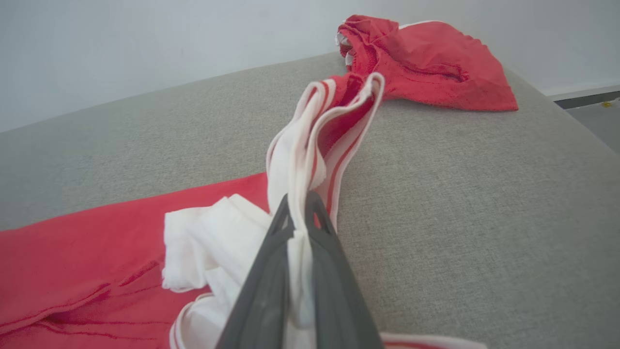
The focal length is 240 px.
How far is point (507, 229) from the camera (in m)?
0.15
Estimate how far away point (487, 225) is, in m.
0.15
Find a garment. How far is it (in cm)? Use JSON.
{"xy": [442, 71], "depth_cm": 21.9}
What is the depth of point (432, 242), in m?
0.15
